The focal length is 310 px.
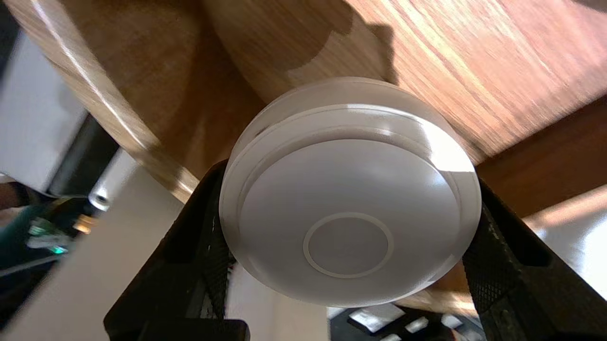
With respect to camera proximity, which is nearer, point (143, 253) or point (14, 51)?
point (143, 253)

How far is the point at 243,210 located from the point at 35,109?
0.855 feet

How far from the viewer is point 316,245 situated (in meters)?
0.088

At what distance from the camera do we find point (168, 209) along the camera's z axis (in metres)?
0.183

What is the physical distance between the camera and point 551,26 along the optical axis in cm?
17.5

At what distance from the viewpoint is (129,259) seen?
15.1cm

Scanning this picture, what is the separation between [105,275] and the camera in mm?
139

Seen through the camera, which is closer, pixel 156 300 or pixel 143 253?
pixel 156 300

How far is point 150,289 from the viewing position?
0.066m

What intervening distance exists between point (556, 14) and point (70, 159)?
0.366 m

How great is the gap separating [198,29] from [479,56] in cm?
17.9

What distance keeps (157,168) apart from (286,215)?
0.338 ft

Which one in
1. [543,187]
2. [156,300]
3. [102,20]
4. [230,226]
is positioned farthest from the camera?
[543,187]

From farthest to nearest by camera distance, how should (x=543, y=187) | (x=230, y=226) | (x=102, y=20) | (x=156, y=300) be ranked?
(x=543, y=187) → (x=102, y=20) → (x=230, y=226) → (x=156, y=300)

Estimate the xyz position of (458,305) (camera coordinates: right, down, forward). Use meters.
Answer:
(0.101, 0.087, 0.199)

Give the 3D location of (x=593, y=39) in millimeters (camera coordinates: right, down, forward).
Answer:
(168, -78, 177)

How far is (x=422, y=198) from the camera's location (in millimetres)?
79

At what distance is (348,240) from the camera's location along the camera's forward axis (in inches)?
3.41

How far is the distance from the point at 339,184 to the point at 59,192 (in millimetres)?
309

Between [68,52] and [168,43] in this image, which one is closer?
[68,52]

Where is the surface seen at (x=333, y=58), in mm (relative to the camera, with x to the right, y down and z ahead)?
(20, -79, 212)

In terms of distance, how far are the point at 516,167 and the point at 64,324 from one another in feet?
0.898

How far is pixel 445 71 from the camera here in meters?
0.202
